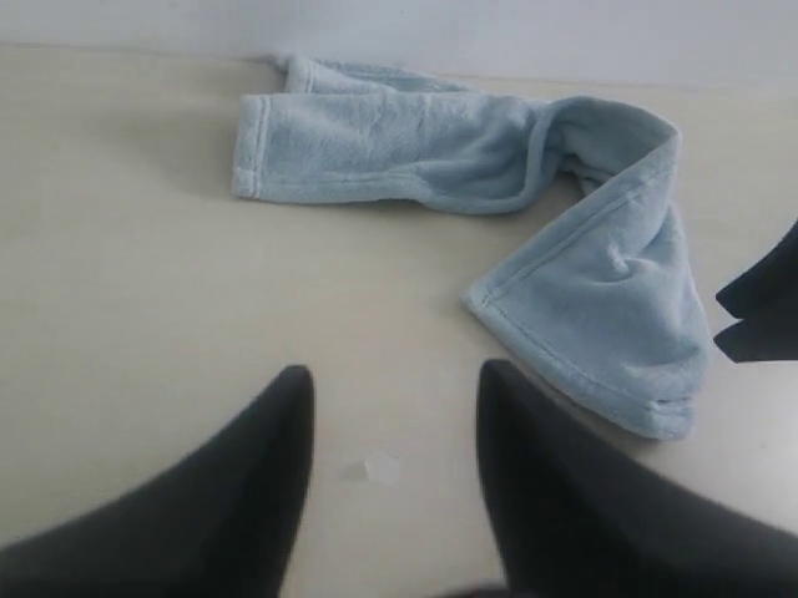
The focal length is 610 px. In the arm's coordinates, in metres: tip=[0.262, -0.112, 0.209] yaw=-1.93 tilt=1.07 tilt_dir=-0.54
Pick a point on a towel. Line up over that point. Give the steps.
Towel: at (599, 287)
Spot straight below the gripper: below the image
Offset right in the image ≈ 0.210 m
Offset up in the image ≈ 0.219 m
Image right, in the arm's axes = (cos(yaw), sin(yaw)) = (cos(-1.93), sin(-1.93)) = (-0.352, -0.936)
Image up, in the arm's axes = (-sin(yaw), cos(yaw)) = (0.936, -0.352)
Move = offset right * image right + offset up * image up = 0.210 * (-0.352, -0.936) + 0.219 * (0.936, -0.352) = (0.131, -0.274) m
Goal = tip + move = (0.262, -0.112) + (0.131, -0.274) = (0.393, -0.386) m
Length of the move = sqrt(0.131^2 + (-0.274)^2) = 0.304 m
Lined up before the move (within 0.02 m)? 0.304 >= 0.02, so no
